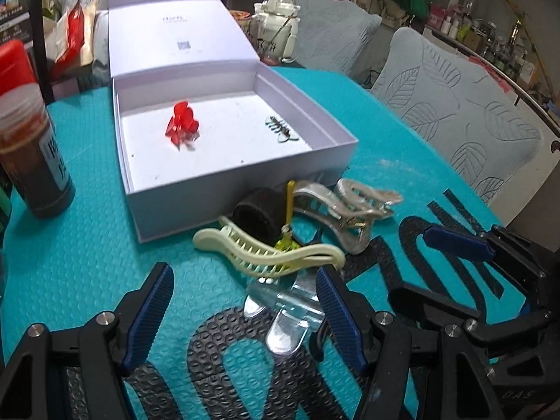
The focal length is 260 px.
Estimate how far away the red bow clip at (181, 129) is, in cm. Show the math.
Actual size ≈ 4.8 cm
Endpoints: (176, 146), (189, 106)
Size in the image = √((189 − 176)² + (146 − 106)²) = 42 px
Distance from the camera = focal length × actual size ÷ size in the image = 260 × 4.8 ÷ 42 = 29.7 cm
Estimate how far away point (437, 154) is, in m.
0.353
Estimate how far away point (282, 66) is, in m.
0.521
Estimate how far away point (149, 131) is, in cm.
29.4
